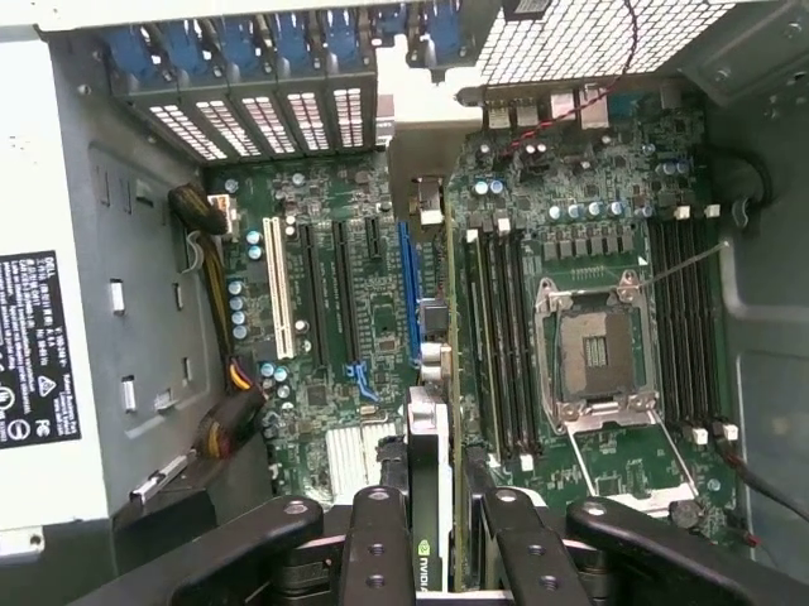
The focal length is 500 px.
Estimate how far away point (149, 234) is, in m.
0.228
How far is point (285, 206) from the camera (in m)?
0.312
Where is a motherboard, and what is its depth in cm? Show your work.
Location: (588, 381)
Edges: (236, 343), (721, 317)
Span in pixels = √((721 − 236)² + (343 − 317)²) = 486 px
Actual span ≈ 31.7 cm
Depth = focal length × actual span / span in pixels = 500 × 31.7 / 486 = 32.6 cm
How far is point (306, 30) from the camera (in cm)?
19.7
